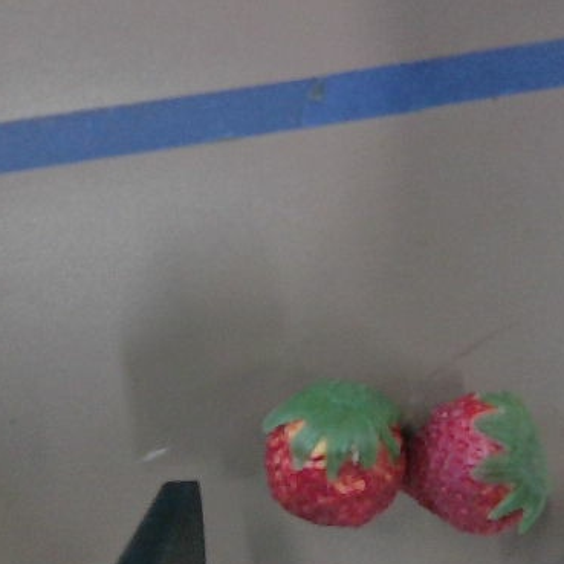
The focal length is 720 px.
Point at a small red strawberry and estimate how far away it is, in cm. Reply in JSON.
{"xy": [479, 474], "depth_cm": 15.1}
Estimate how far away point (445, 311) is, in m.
0.168
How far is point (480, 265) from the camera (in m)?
0.166
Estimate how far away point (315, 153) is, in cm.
15.3
